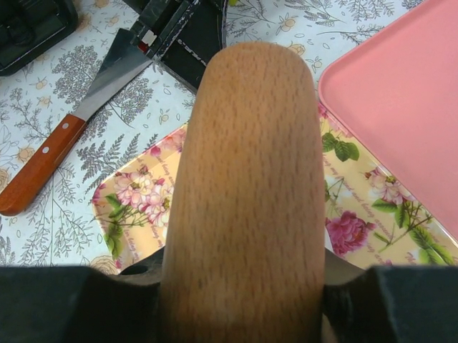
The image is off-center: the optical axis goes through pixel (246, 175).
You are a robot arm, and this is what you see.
### Tell me the coordinates of the wooden handle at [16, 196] in the camera's frame of reference, where the axes are x right, y down, z forward, in centimeters.
(-21.6, 2.1, 28.9)

